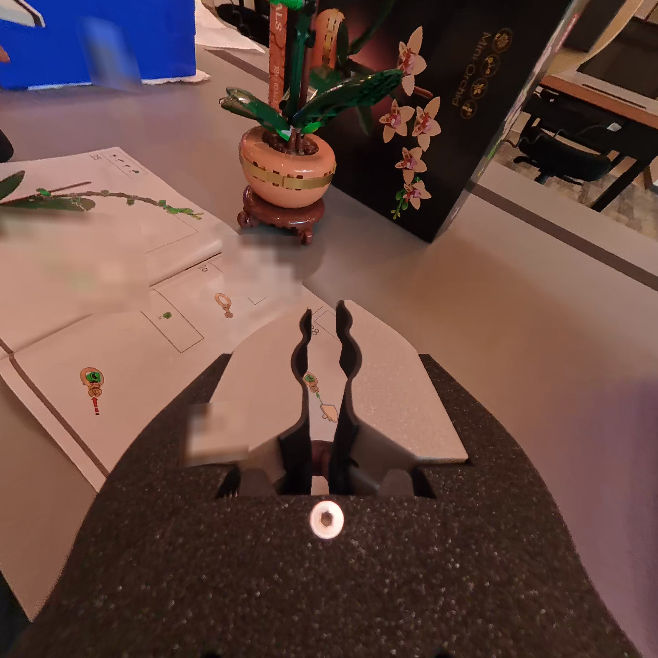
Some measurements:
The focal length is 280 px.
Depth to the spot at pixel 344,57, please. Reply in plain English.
In camera coordinates, the spot at pixel 344,57 has a depth of 26.2cm.
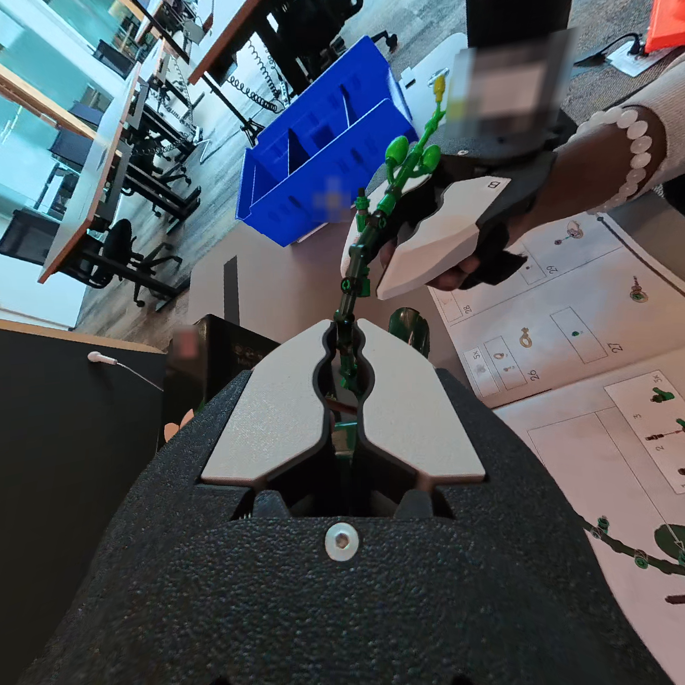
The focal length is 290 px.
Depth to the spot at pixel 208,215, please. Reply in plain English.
In camera coordinates, the spot at pixel 208,215 has a depth of 262.9cm.
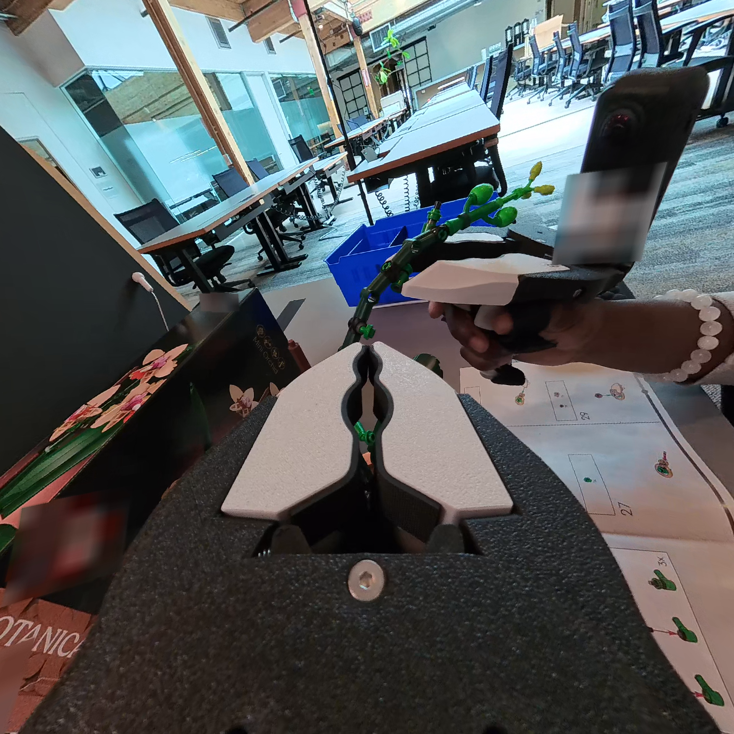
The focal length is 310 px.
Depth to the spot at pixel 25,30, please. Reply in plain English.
In camera coordinates, the spot at pixel 25,30 has a depth of 355.2cm.
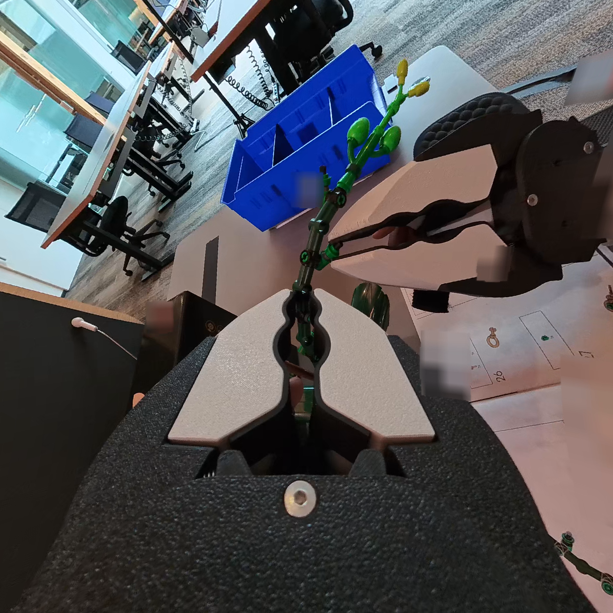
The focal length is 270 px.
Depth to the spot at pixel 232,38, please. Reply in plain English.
In camera coordinates, the spot at pixel 232,38 has a depth of 125.8cm.
